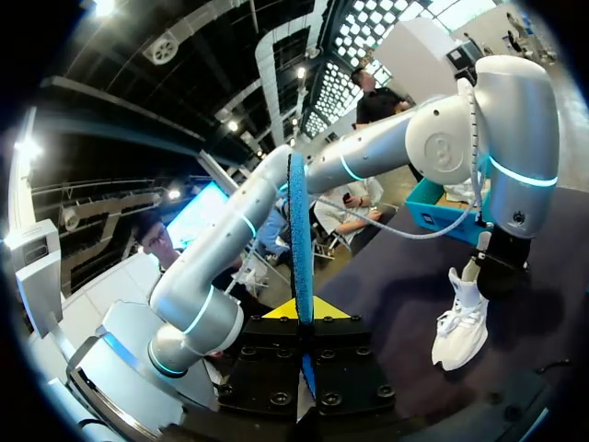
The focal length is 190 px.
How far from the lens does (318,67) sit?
5.259 metres

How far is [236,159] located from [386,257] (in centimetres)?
743.7

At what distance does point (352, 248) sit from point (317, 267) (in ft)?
5.340

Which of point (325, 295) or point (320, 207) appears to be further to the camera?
point (320, 207)

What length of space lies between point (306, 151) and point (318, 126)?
112.9 cm

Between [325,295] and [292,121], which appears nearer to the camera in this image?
[325,295]

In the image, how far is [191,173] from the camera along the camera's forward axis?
5.829 meters

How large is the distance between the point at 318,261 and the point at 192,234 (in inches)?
82.93

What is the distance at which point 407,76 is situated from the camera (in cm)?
378.1

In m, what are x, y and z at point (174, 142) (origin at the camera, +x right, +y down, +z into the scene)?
(-3.598, -2.272, 3.959)

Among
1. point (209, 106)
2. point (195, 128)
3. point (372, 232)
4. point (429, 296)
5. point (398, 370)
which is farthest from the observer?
point (195, 128)

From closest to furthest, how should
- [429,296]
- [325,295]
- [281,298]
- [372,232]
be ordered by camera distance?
1. [429,296]
2. [325,295]
3. [372,232]
4. [281,298]

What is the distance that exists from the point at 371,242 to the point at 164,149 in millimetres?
5589

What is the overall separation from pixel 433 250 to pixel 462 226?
0.162 metres

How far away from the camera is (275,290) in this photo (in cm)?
362.4

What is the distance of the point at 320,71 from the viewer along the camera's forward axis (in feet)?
17.590

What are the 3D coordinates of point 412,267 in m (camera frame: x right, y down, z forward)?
(0.379, 0.148, 0.617)

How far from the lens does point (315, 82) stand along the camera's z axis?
5.773m

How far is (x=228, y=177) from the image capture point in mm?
6062

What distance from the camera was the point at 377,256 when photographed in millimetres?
835

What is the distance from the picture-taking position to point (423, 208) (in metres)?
0.608

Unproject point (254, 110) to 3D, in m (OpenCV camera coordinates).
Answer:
(-1.810, -3.927, 5.579)

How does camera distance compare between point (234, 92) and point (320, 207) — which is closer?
point (320, 207)
